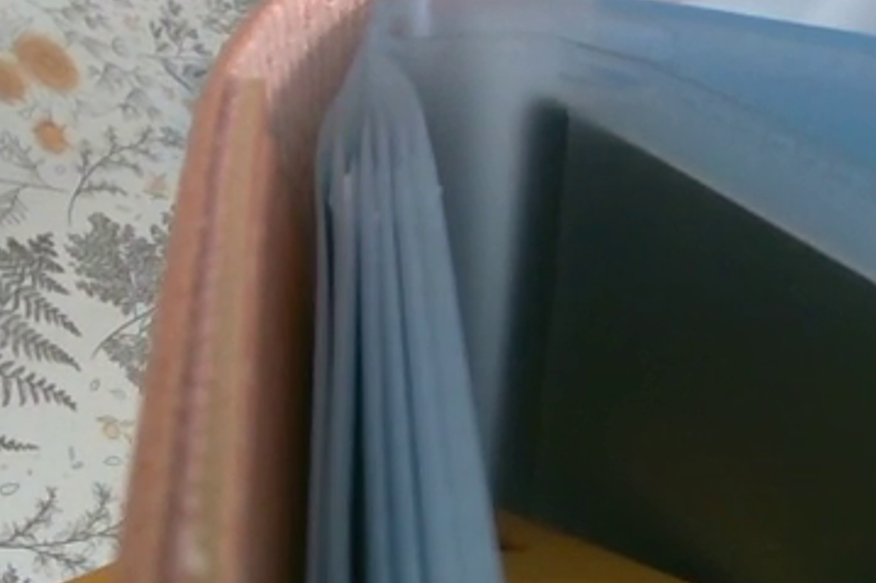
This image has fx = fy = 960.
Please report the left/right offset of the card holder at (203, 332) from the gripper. 1.1 centimeters to the left
